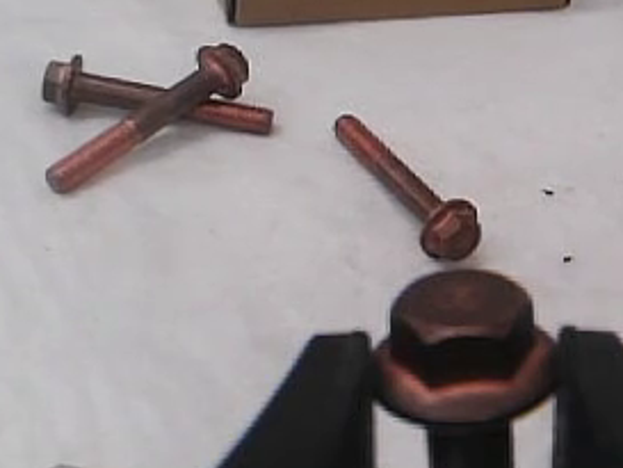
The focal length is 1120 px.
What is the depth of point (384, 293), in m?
0.321
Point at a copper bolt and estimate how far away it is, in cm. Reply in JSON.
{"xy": [222, 74], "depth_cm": 36.3}
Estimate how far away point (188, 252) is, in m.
0.322
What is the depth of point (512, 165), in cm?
38.1
